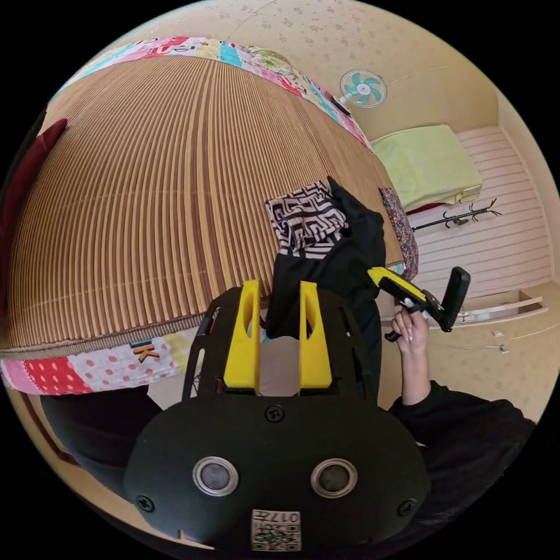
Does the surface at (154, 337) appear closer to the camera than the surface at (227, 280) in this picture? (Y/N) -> Y
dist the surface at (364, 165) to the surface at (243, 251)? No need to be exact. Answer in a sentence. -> The distance separating the surface at (364, 165) and the surface at (243, 251) is roughly 84cm.
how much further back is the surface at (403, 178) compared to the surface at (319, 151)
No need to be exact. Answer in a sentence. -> Along the depth axis, the surface at (403, 178) lies beyond the surface at (319, 151) by 100cm.
